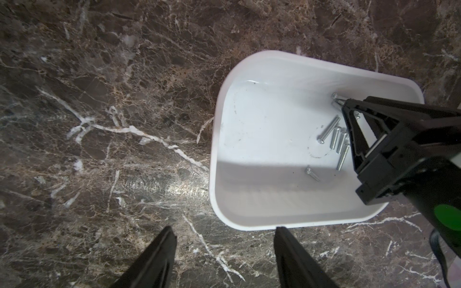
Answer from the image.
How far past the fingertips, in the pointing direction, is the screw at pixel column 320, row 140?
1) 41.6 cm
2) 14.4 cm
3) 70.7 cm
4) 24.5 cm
2)
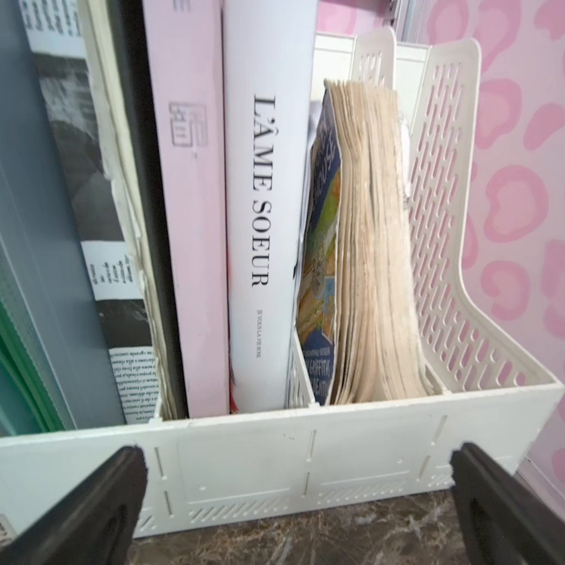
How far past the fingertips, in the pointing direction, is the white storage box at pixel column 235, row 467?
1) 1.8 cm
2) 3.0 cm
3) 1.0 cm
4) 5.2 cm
4)
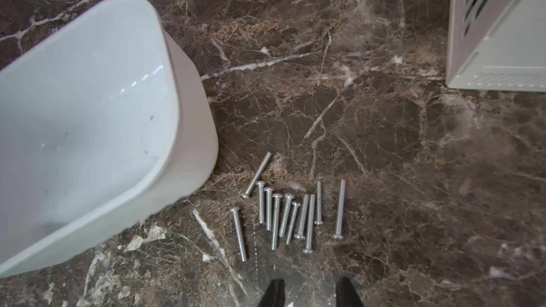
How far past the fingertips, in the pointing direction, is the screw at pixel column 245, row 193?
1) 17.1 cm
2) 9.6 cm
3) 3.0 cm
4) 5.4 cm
2)
